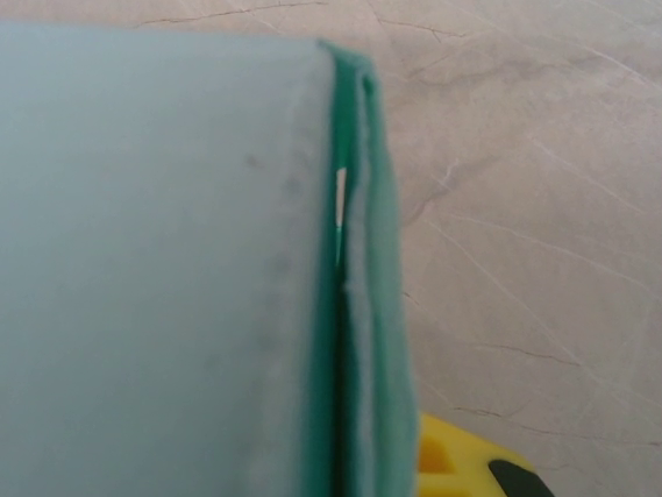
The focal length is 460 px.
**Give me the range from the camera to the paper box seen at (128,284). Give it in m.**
0.121 metres, roughly.

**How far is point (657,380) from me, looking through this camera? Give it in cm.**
It's roughly 11.3 centimetres from the lens.

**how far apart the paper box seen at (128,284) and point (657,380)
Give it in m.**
Roughly 0.136 metres.

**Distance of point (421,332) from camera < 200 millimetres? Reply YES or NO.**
YES

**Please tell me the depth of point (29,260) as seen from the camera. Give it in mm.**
Around 126 millimetres.

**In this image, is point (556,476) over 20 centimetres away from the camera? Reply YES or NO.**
NO

